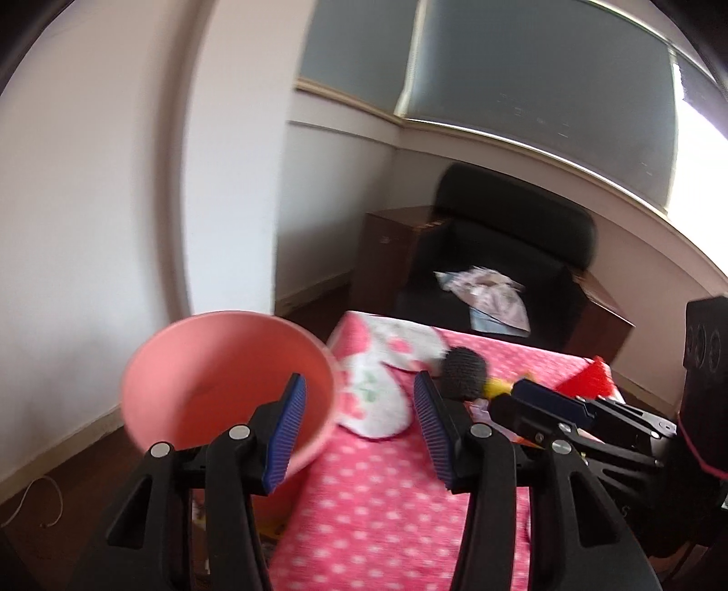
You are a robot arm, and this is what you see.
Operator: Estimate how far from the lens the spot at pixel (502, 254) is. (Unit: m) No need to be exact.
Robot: Depth: 1.09 m.
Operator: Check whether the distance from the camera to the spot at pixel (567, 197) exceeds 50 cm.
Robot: yes
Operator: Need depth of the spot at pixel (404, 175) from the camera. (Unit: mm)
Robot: Somewhere near 1504 mm.
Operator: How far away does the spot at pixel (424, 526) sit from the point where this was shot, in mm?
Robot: Approximately 176 mm.
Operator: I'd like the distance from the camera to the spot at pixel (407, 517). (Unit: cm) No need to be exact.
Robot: Roughly 18 cm from the viewpoint.
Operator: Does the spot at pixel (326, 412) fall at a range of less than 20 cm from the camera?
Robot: no
